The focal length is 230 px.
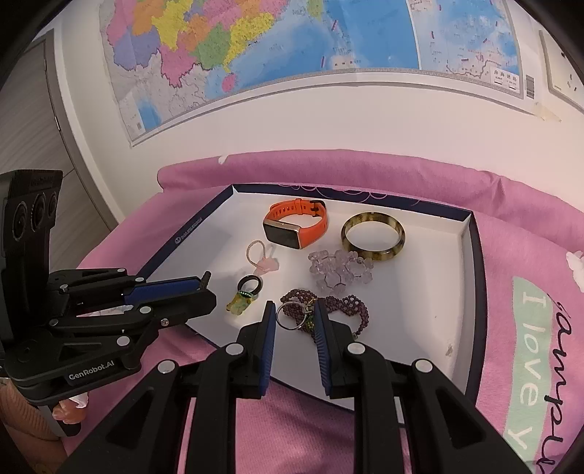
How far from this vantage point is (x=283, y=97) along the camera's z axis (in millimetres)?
261

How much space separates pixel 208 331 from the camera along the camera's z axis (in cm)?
16.9

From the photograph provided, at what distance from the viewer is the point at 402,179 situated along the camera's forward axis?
0.24m

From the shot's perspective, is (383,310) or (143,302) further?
(383,310)

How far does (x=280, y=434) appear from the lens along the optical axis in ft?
0.34

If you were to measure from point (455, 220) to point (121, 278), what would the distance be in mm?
287

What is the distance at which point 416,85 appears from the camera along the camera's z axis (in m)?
0.17

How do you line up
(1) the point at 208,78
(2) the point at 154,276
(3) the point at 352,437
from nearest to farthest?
1. (3) the point at 352,437
2. (2) the point at 154,276
3. (1) the point at 208,78

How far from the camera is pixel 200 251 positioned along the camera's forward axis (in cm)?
24.7

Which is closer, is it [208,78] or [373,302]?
[373,302]

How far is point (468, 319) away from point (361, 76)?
27.0cm

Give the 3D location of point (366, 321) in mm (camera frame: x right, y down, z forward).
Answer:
(50, 47, 141)

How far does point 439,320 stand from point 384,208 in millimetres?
122

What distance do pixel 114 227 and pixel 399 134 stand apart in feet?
5.02

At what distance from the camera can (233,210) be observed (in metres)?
0.29

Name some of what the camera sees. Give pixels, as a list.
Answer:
- cloth [529,365]
- wall map [274,47]

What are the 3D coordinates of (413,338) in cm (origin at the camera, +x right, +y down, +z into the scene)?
(8.2, 5.9, 12.9)

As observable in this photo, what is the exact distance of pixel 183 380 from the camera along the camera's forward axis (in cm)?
6.4
